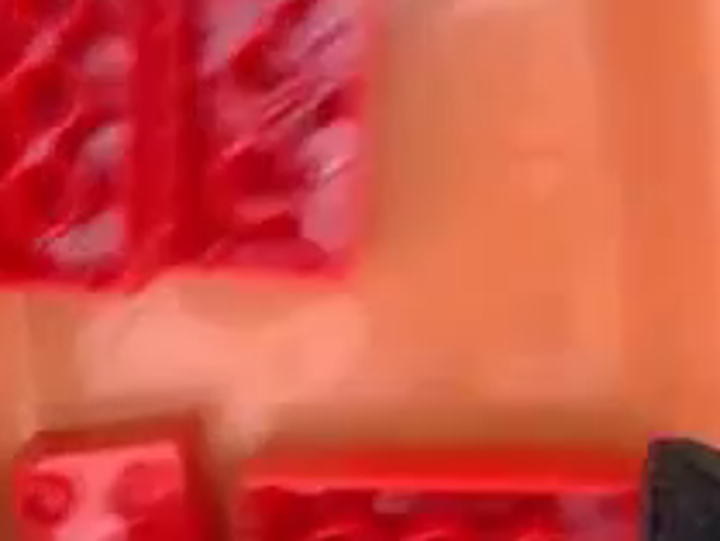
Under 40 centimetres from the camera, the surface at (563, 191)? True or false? True
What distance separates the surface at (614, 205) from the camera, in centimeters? Roughly 18.7 centimetres
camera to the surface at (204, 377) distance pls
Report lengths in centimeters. Roughly 18.7 centimetres
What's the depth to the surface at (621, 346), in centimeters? Roughly 19.0 centimetres
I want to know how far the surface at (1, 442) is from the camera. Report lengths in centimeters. Roughly 18.5 centimetres
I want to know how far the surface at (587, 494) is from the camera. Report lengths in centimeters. Roughly 16.8 centimetres
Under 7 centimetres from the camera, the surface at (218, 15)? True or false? False
